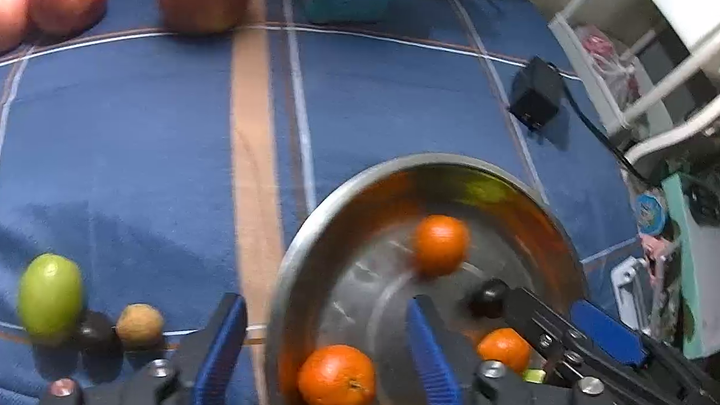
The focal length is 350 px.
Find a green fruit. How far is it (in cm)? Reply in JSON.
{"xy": [50, 298], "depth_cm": 13.5}
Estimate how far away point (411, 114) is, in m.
0.257
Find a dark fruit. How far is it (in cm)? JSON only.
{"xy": [94, 331], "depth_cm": 14.4}
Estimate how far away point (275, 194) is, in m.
0.209
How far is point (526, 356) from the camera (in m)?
0.177
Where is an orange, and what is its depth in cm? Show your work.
Position in the image: (441, 246)
Edge pixels: (441, 215), (441, 276)
Apparent span = 276 - 215 = 61 px
Real span ~ 3.8 cm
Distance from the camera = focal length * real span / apparent span = 350 * 3.8 / 61 = 21.8 cm
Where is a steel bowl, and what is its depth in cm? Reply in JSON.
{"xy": [294, 257], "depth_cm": 17.1}
